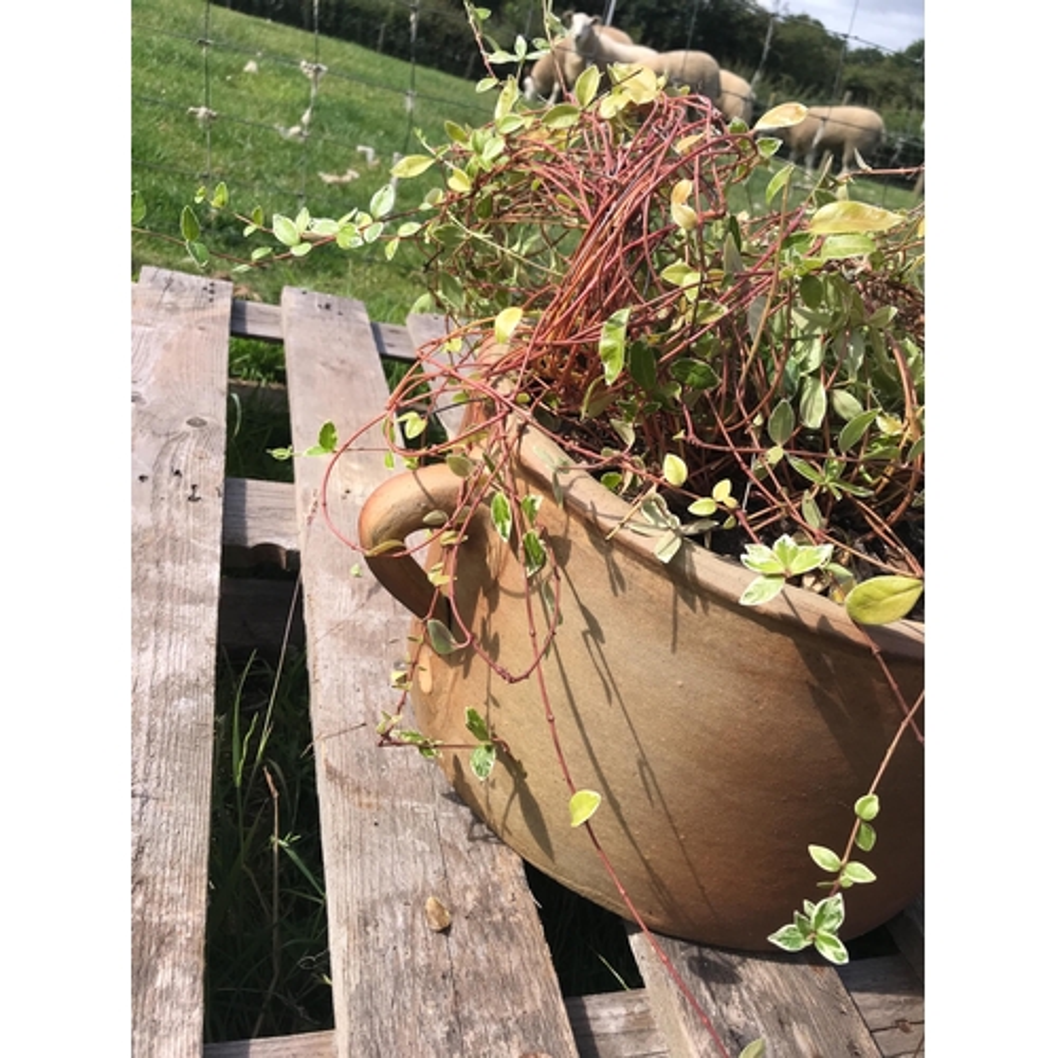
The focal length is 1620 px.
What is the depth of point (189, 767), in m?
1.05
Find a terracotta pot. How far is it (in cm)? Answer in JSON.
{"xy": [665, 714], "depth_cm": 92.5}
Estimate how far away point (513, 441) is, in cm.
93.2
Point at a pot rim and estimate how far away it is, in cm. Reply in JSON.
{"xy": [705, 561], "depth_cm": 88.6}
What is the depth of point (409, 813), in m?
1.05
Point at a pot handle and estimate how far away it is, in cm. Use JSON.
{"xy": [398, 525], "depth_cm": 98.5}
